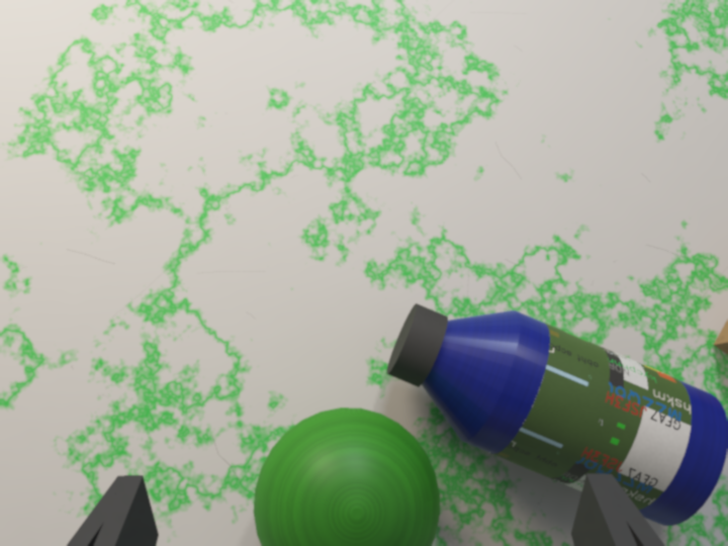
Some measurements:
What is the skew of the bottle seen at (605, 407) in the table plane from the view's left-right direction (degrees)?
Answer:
About 22 deg.
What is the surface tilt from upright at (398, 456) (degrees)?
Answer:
About 47 deg.
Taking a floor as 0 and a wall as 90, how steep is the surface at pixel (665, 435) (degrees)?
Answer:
About 1 deg.
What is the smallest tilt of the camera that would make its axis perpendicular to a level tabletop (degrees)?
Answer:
About 14 deg.
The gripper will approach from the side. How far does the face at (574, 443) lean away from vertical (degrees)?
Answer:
About 57 deg.
